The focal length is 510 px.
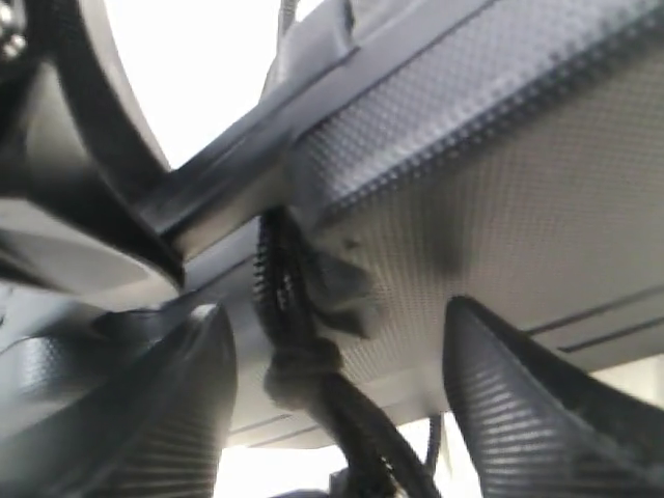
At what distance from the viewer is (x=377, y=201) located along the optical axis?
9.6cm

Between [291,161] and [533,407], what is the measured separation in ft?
0.209

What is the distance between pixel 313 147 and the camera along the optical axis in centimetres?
10.4

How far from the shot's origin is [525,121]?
0.272 ft

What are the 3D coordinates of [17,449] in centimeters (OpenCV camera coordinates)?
(-3.7, 2.6, 6.1)

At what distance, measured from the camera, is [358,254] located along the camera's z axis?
110mm

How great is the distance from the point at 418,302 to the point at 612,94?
0.072m

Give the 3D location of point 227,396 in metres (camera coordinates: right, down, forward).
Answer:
(-0.024, 0.041, 0.123)

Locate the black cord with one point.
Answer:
[306, 367]

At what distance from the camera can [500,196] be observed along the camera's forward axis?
0.325 feet

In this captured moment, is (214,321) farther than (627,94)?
Yes

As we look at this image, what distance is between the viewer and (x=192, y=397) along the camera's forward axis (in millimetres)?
95

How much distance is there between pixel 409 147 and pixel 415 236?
0.023m

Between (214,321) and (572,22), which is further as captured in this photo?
(214,321)

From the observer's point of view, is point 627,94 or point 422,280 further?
point 422,280

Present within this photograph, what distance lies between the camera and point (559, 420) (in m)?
0.067

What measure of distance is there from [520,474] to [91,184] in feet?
0.280

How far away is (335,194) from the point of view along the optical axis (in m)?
0.098
